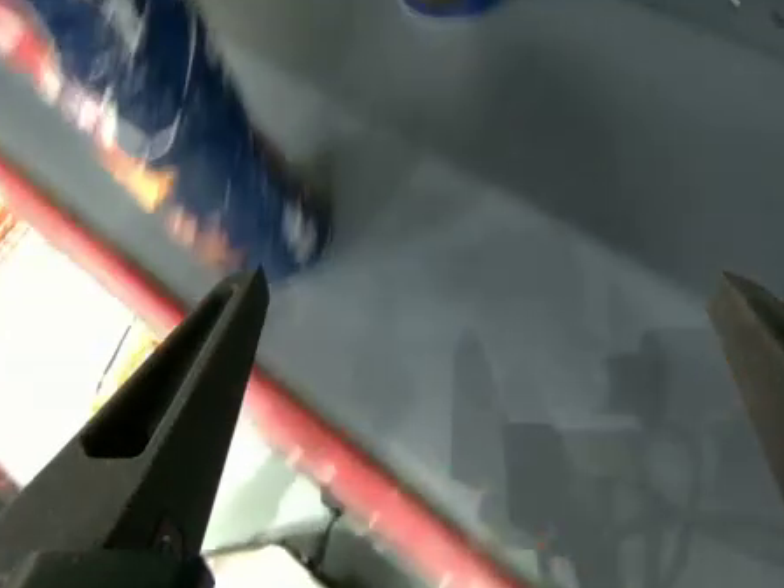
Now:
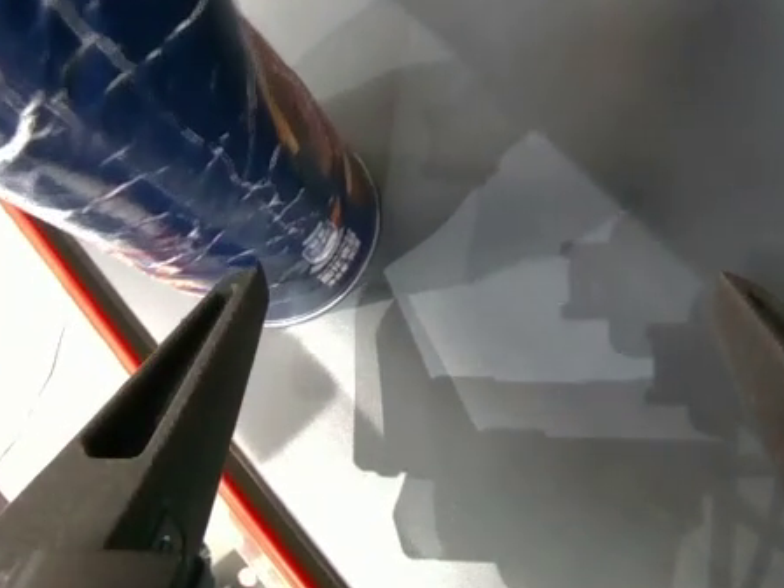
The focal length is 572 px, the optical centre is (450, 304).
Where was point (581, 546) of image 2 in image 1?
[462, 368]
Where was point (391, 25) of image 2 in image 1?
[305, 103]
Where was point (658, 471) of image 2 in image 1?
[503, 316]
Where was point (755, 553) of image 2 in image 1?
[568, 349]
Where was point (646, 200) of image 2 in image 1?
[473, 169]
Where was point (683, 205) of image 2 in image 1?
[496, 167]
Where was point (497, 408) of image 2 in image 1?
[399, 302]
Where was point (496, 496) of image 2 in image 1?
[405, 351]
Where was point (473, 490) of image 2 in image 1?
[391, 351]
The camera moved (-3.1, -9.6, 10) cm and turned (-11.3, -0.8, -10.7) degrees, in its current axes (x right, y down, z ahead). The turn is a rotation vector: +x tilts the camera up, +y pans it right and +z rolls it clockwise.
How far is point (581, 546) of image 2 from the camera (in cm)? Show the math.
In image 1: (462, 368)
Lens distortion: small
With the camera's turn undone = (462, 368) rotated by (11.3, 0.8, 10.7) degrees = (468, 257)
Shift in y = 257 - 546 = -289 px
Pixels from centre = 257 - 304 = -47 px
Depth = (focal length × move down - pixels from centre × move ahead) / shift = (572 × (-9.6) - (-47) × 10) / (-289) = (-5491.2 - (-470)) / (-289) = -5021.2 / (-289) = 17.4 cm
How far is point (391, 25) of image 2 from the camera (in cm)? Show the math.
In image 1: (305, 103)
Lens distortion: small
With the camera's turn undone = (305, 103) rotated by (11.3, 0.8, 10.7) degrees = (354, -60)
Shift in y = -60 - 25 = -85 px
Pixels from centre = -60 - 304 = -364 px
Depth = (focal length × move down - pixels from centre × move ahead) / shift = (572 × (-9.6) - (-364) × 10) / (-85) = (-5491.2 - (-3640)) / (-85) = -1851.2 / (-85) = 21.8 cm
